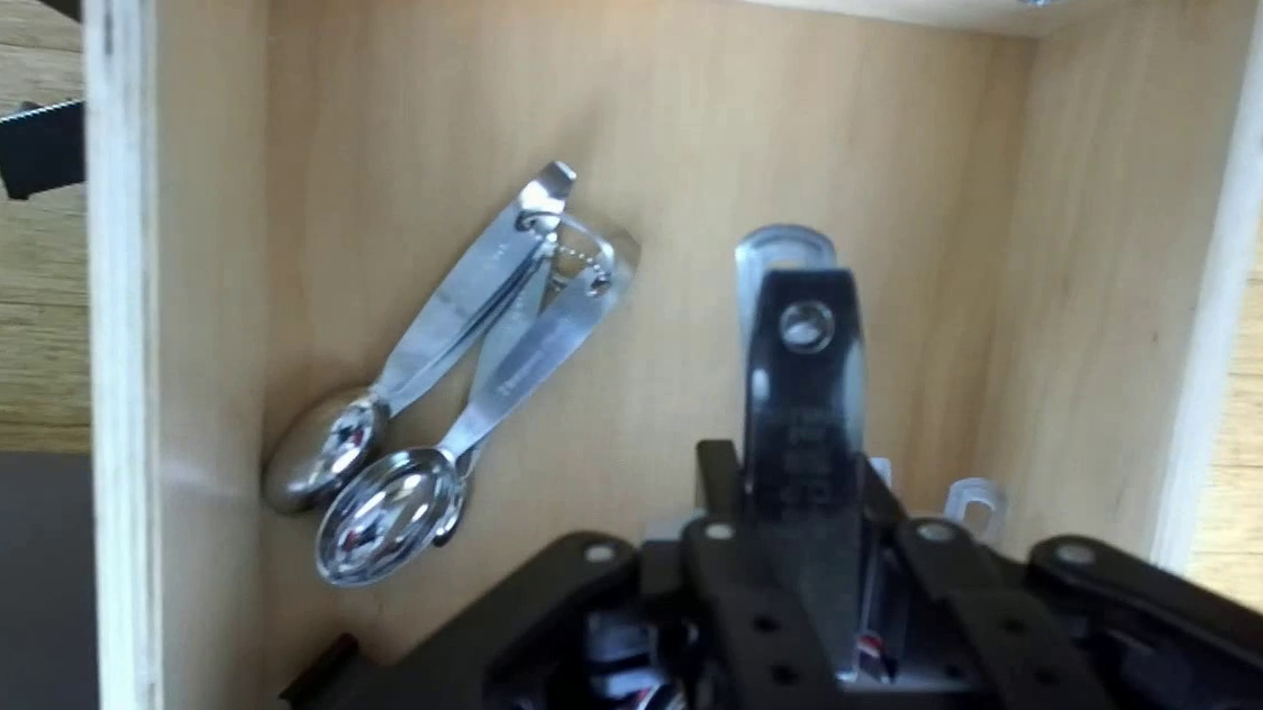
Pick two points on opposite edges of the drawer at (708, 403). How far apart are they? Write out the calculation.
Actual size: about 26.3 cm
Endpoints: (93, 403), (1219, 403)
Apparent size = 1219 - 93 = 1126 px
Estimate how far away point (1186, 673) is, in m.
0.104
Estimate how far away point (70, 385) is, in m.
0.908
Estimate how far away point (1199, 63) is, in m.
0.214
